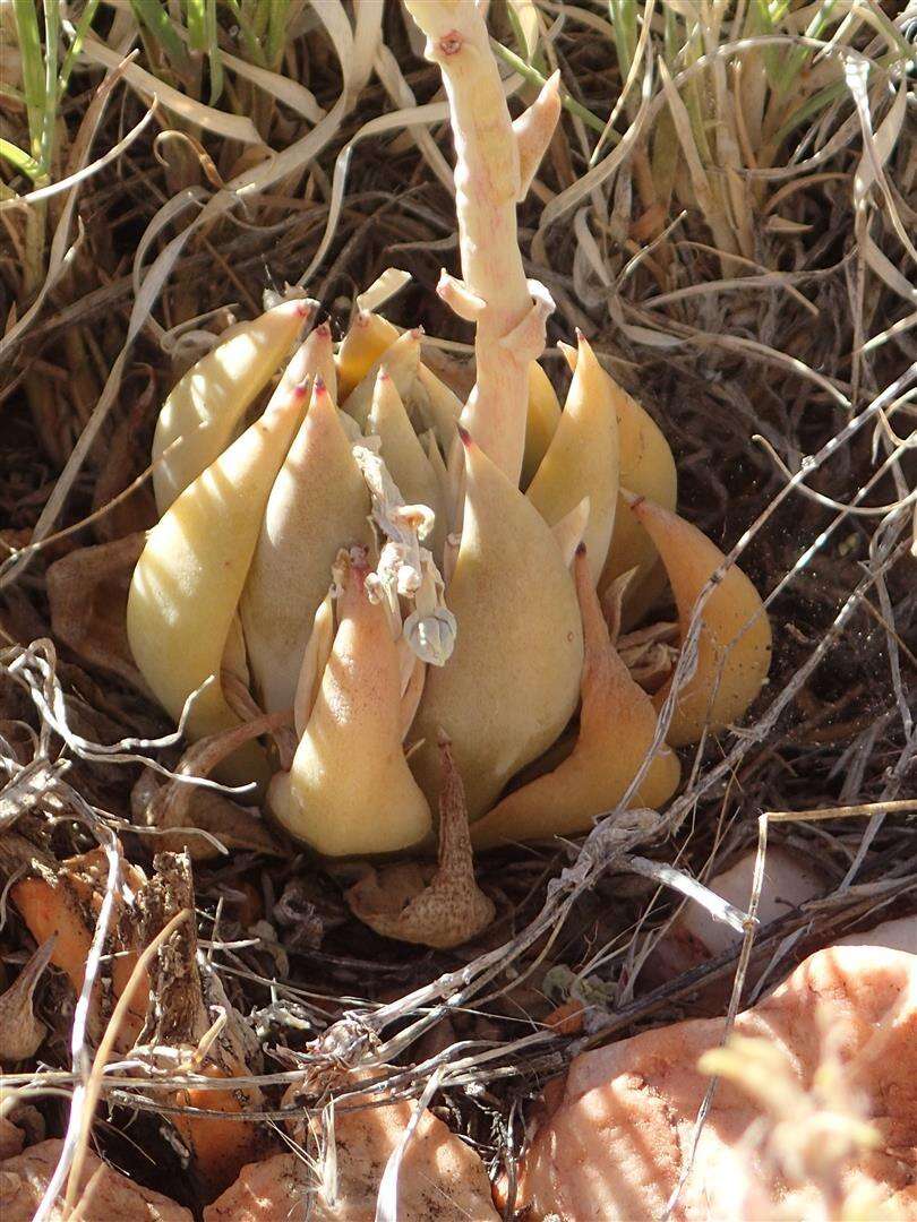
distance camera to the dried plant debris at (430, 887): 12.5 in.
distance camera to the pink rock at (737, 891): 12.8 in.
distance camera to the surface at (196, 420): 13.2 in.
distance camera to the surface at (820, 765): 14.2 in.
distance camera to the surface at (761, 399): 15.4 in.
distance camera to the surface at (181, 694): 12.9 in.
